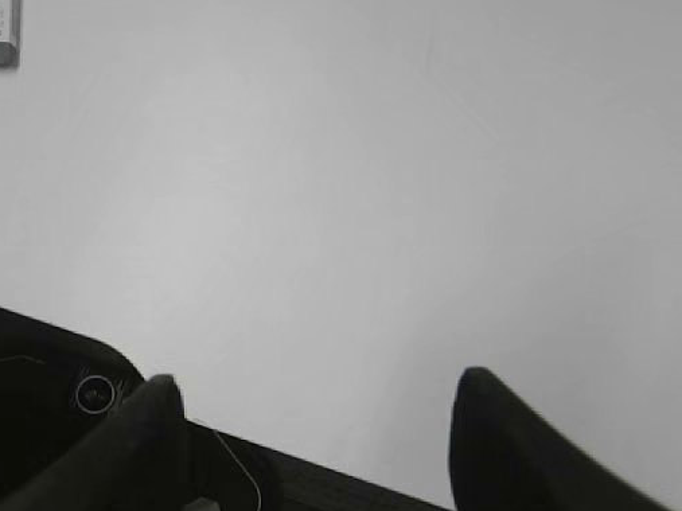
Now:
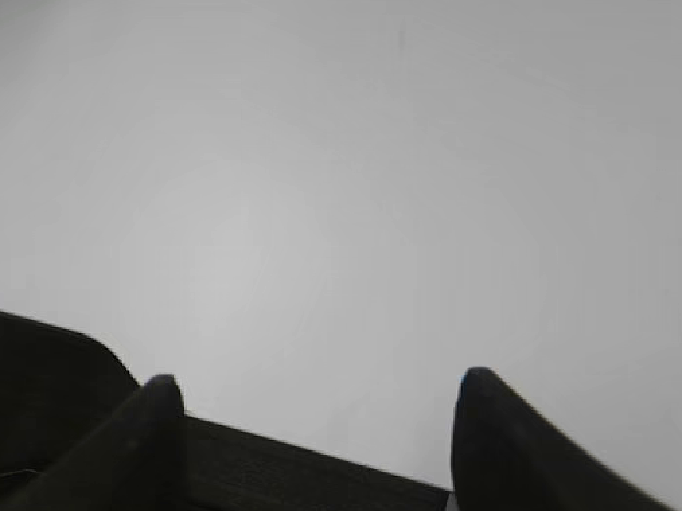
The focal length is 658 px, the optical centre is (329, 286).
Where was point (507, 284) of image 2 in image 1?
[508, 322]
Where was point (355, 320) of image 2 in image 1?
[362, 347]
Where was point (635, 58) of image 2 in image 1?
[671, 86]
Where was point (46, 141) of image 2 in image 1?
[58, 133]
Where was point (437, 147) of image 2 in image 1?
[458, 172]
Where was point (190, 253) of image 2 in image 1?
[207, 268]
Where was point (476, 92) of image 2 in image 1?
[505, 112]
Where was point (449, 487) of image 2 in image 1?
[433, 504]
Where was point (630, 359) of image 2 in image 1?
[609, 402]
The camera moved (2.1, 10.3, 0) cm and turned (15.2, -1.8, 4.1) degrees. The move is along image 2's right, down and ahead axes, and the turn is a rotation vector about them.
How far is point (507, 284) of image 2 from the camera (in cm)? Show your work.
Match in image 1: (508, 322)
Lens distortion: small
Without the rotation = (508, 322) rotated by (-15.2, 1.8, -4.1) degrees = (549, 490)
Parallax in y = 490 − 284 = 206 px
Pixels from centre = 490 − 286 = 204 px
Depth = (focal length × move down − pixels from centre × move ahead) / parallax = (658 × 10.3 − 204 × 0) / 206 = (6777.4 − 0) / 206 = 6777.4 / 206 = 32.9 cm
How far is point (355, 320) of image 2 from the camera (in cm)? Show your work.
Match in image 1: (362, 347)
Lens distortion: small
Without the rotation = (362, 347) rotated by (-15.2, 1.8, -4.1) degrees = (397, 529)
Parallax in y = 529 − 320 = 209 px
Pixels from centre = 529 − 286 = 243 px
Depth = (focal length × move down − pixels from centre × move ahead) / parallax = (658 × 10.3 − 243 × 0) / 209 = (6777.4 − 0) / 209 = 6777.4 / 209 = 32.4 cm
